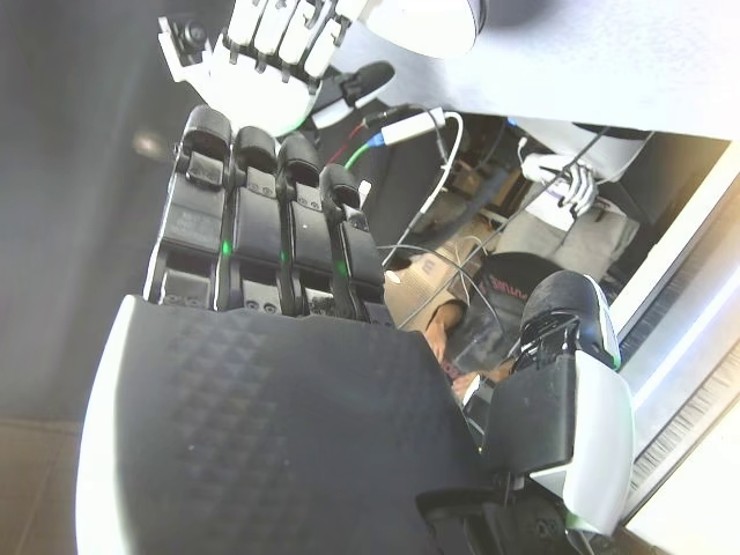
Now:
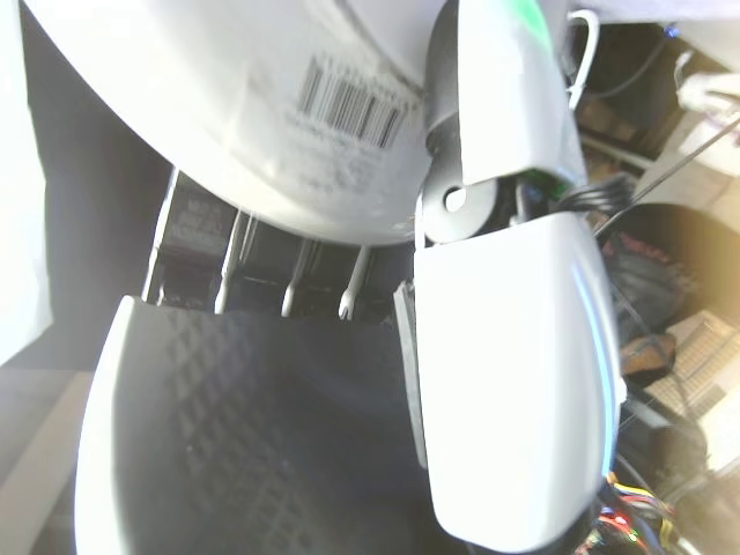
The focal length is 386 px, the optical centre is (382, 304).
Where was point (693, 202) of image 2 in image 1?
[541, 252]
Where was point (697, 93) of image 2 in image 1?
[534, 167]
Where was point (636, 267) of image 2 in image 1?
[503, 303]
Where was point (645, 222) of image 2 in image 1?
[509, 267]
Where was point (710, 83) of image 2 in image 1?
[541, 161]
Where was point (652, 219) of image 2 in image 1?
[514, 264]
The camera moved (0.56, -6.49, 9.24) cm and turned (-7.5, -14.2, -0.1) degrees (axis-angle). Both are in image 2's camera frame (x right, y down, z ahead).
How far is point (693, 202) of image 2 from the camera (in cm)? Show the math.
Match in image 1: (541, 252)
Lens distortion: too large to triangulate
Depth ≈ 108.2 cm
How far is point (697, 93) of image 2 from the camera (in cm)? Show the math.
Match in image 1: (534, 167)
Lens distortion: too large to triangulate
Depth ≈ 74.3 cm
